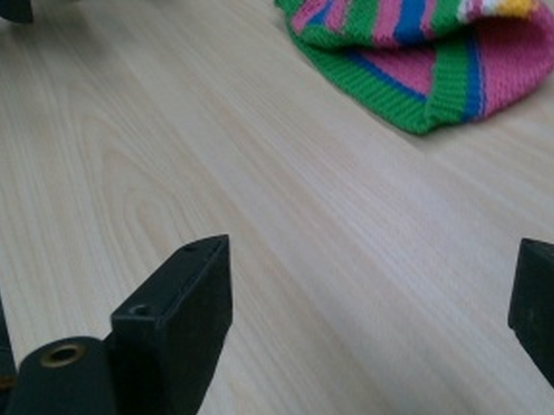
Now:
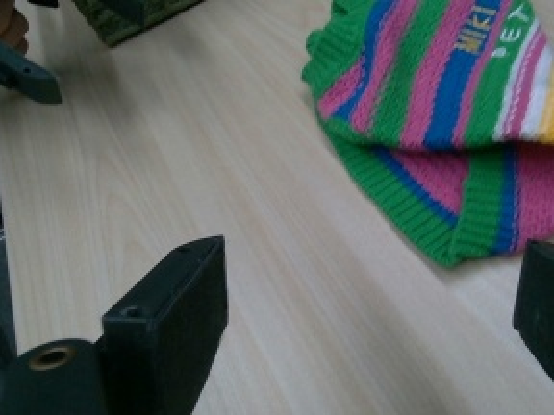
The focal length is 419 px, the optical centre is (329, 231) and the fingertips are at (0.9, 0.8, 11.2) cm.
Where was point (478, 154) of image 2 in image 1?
[441, 44]
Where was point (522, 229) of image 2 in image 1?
[488, 95]
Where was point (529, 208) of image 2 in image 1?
[493, 78]
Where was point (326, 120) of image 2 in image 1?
[300, 33]
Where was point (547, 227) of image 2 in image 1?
[510, 91]
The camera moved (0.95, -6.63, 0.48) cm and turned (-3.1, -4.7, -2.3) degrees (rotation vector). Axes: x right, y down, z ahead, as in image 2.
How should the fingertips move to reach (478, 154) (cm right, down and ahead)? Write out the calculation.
Match in image 1: (441, 44)
Lens distortion: small
Without the rotation = (441, 44) rotated by (3.1, 4.7, 2.3) degrees = (491, 16)
Disparity in y = 16 − 154 = -138 px
Pixels from centre = 16 − 231 = -215 px
Depth = (focal length × move down − pixels from centre × move ahead) ÷ disparity = (419 × (-6.63) − (-215) × 0.48) ÷ (-138) = (-2777.97 − (-103.2)) ÷ (-138) = -2674.77 ÷ (-138) = 19.4 cm
Right of the camera = (x − centre x) × depth ÷ focal length = (478 − 329) × 19.4 ÷ 419 = 6.9 cm
Down from the camera = (y − centre y) × depth ÷ focal length = (154 − 231) × 19.4 ÷ 419 = -3.6 cm
Offset = (right, down, depth) − fingertips = (6.9, -3.6, 19.4) − (0.9, 0.8, 11.2) = (6.0, -4.4, 8.2) cm
If I closed now, would that point be between the fingertips? no
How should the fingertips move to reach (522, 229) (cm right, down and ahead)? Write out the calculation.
Match in image 1: (488, 95)
Lens distortion: small
Without the rotation = (488, 95) rotated by (3.1, 4.7, 2.3) degrees = (538, 72)
Disparity in y = 72 − 229 = -157 px
Pixels from centre = 72 − 231 = -159 px
Depth = (focal length × move down − pixels from centre × move ahead) ÷ disparity = (419 × (-6.63) − (-159) × 0.48) ÷ (-157) = (-2777.97 − (-76.32)) ÷ (-157) = -2701.65 ÷ (-157) = 17.2 cm
Right of the camera = (x − centre x) × depth ÷ focal length = (522 − 329) × 17.2 ÷ 419 = 7.9 cm
Down from the camera = (y − centre y) × depth ÷ focal length = (229 − 231) × 17.2 ÷ 419 = -0.1 cm
Offset = (right, down, depth) − fingertips = (7.9, -0.1, 17.2) − (0.9, 0.8, 11.2) = (7.0, -0.9, 6.0) cm
If I closed now, would that point be between the fingertips? no
